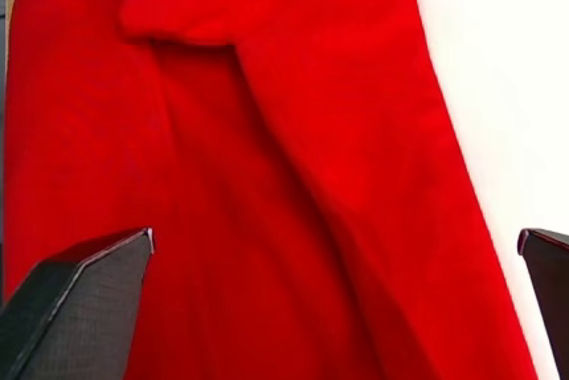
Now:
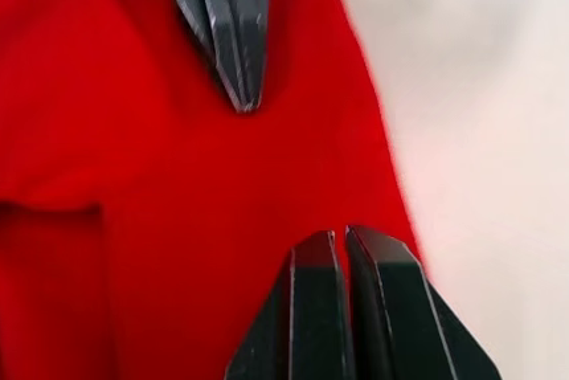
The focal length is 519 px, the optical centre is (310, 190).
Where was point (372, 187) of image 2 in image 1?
[413, 49]
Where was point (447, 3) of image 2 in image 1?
out of view
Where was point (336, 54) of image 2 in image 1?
out of view
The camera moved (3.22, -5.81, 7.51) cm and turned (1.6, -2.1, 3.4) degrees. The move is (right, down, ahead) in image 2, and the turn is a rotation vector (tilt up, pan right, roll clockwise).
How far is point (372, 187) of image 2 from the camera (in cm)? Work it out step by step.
In image 1: (413, 49)
Lens distortion: small
With the camera's turn undone = (413, 49) rotated by (-1.6, 2.1, -3.4) degrees = (424, 57)
Parallax in y = 57 − 187 = -130 px
Pixels from centre = 57 − 190 = -133 px
Depth = (focal length × move down − pixels from centre × move ahead) / parallax = (519 × (-5.81) − (-133) × 7.51) / (-130) = (-3015.39 − (-998.83)) / (-130) = -2016.56 / (-130) = 15.5 cm
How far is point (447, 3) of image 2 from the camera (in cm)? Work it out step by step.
In image 1: out of view, so can't triangulate
Depth ≈ 22.2 cm
